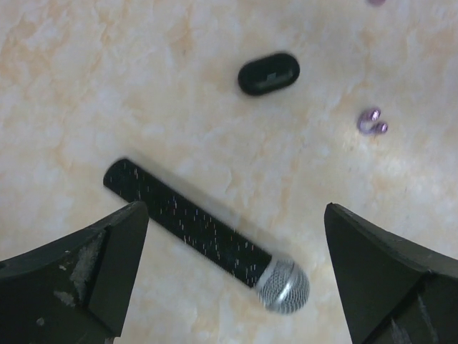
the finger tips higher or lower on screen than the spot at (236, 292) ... Higher
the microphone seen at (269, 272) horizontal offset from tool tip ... Right by 1.3 inches
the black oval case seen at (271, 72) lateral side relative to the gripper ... Right
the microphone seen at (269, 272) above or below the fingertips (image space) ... Below
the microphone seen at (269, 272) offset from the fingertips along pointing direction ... 1.2 inches
